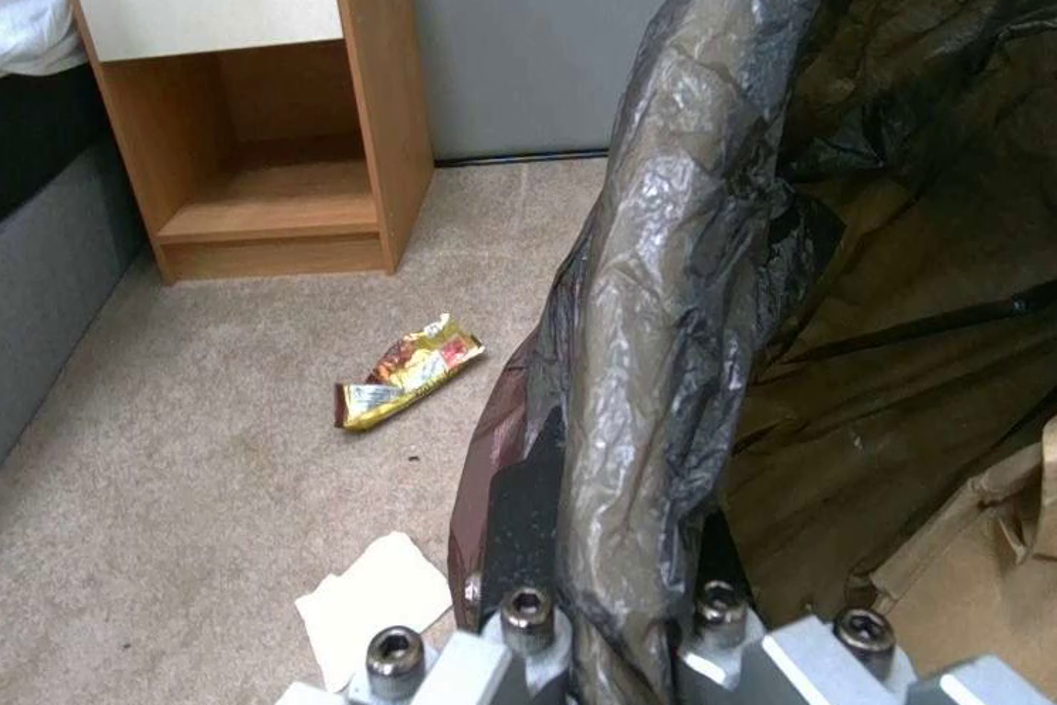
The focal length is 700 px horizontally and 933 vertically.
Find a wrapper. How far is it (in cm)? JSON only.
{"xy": [423, 359], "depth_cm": 85.6}
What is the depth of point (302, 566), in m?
0.671
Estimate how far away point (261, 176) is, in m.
1.100
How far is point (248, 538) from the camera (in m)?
0.696
